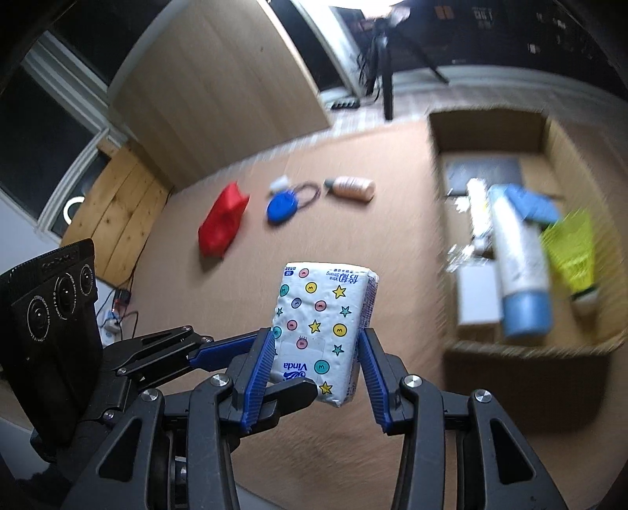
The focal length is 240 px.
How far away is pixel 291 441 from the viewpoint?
196 mm

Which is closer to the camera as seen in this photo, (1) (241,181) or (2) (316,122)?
(2) (316,122)

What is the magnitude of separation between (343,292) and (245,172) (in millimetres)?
448

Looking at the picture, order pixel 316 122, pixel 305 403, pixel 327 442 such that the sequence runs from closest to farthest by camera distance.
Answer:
1. pixel 305 403
2. pixel 327 442
3. pixel 316 122

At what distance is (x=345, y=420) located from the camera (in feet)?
0.609

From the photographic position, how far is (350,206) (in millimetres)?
291

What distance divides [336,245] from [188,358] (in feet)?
0.645

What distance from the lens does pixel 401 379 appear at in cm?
7.7

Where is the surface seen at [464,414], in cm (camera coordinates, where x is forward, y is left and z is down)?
(6.1, -5.1, 4.9)

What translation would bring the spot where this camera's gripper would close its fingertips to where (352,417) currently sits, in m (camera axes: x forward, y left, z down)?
(0.055, -0.032, 0.091)

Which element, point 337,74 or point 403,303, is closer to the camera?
point 403,303

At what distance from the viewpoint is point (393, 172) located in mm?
283

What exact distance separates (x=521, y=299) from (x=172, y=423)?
0.211 meters

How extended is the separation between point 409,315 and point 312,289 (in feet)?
0.376

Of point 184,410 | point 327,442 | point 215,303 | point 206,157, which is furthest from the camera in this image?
point 206,157

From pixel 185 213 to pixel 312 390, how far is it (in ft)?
1.971

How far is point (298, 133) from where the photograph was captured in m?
0.434

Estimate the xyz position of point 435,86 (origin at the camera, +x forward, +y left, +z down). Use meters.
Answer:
(0.336, -0.243, -0.377)

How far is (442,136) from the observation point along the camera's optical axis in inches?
9.17

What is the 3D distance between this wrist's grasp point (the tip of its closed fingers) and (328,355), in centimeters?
1.4

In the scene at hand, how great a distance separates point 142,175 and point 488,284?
92.1cm

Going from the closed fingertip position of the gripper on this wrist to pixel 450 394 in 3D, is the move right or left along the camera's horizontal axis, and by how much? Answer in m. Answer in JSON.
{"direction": "right", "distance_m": 0.050}

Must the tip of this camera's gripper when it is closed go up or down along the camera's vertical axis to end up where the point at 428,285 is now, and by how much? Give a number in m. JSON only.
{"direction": "up", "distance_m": 0.024}

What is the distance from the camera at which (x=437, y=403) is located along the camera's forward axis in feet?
0.204

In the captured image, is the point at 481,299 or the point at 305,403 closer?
the point at 305,403

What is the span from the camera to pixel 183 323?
0.360m

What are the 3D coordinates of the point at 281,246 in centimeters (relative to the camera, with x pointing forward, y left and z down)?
(31.7, 4.4, -3.3)
